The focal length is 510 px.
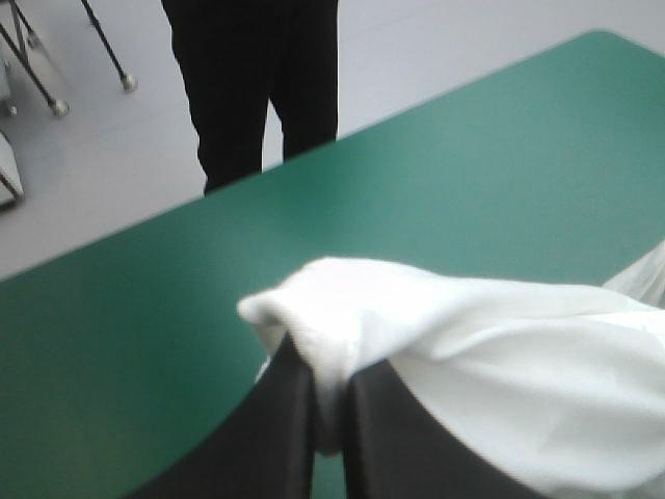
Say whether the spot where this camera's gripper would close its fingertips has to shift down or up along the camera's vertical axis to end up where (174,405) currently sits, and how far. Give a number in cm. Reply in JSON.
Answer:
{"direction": "down", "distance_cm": 16.4}

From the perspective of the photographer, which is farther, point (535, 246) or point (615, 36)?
point (615, 36)

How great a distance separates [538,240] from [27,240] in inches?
79.40

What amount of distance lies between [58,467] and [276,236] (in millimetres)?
352

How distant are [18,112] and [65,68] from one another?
41.5 centimetres

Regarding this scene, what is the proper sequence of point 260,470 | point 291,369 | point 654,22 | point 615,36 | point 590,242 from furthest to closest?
point 654,22 → point 615,36 → point 590,242 → point 291,369 → point 260,470

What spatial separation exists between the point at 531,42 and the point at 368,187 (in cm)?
196.2

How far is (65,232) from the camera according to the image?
203.6 centimetres

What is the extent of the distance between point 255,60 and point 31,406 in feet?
2.267

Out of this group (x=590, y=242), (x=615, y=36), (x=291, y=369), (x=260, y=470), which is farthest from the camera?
(x=615, y=36)

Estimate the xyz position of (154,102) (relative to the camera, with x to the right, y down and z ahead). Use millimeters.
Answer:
(-862, -604, 2563)

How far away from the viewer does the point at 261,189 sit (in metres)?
0.764

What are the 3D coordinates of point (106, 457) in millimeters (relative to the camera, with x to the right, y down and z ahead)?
(-226, 239, 530)

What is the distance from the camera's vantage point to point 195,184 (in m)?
2.090

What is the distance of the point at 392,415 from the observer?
0.258ft

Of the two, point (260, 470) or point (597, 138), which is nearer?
point (260, 470)

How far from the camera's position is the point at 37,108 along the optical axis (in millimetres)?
2682

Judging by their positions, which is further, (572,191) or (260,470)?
(572,191)

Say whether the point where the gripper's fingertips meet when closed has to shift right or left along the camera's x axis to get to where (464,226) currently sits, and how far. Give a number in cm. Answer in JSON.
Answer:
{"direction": "right", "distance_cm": 17.3}

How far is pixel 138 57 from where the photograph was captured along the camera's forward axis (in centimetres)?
288.8

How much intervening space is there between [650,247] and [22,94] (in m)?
3.110

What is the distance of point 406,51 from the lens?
7.978 feet

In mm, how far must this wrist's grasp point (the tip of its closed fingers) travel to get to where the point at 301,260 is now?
544

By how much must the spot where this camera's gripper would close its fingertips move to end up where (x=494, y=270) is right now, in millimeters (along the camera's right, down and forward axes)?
(193, 24, 485)

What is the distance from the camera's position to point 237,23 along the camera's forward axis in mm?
915

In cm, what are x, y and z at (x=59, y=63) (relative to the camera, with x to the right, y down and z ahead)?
(-153.8, -91.8, 297.6)

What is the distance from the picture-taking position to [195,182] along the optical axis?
2095 millimetres
